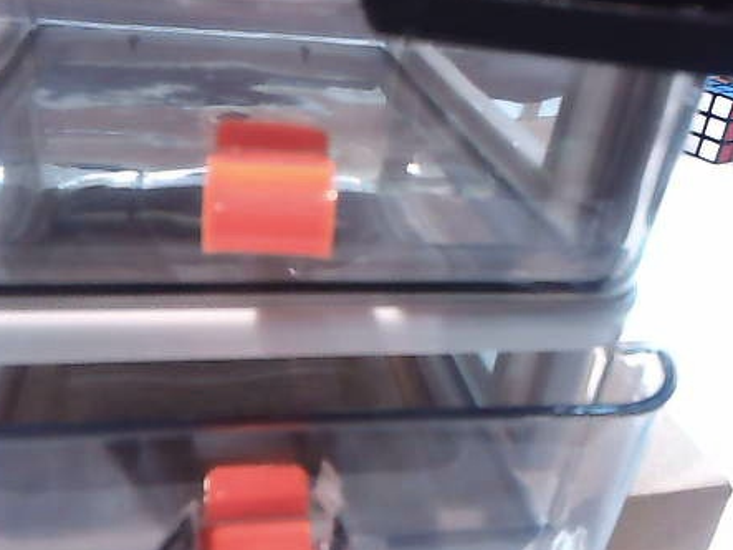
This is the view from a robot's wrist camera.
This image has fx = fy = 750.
Looking at pixel (545, 30) and pixel (263, 168), the one further back is pixel (263, 168).
Between pixel (435, 537) and pixel (414, 300), the one that lies farther from the camera is pixel (435, 537).
Pixel (571, 249) lies at roughly 13.4 cm from the camera.
Pixel (204, 521) sits 9.0 cm from the camera.
The scene depth at pixel (576, 24) is 7.1 cm.
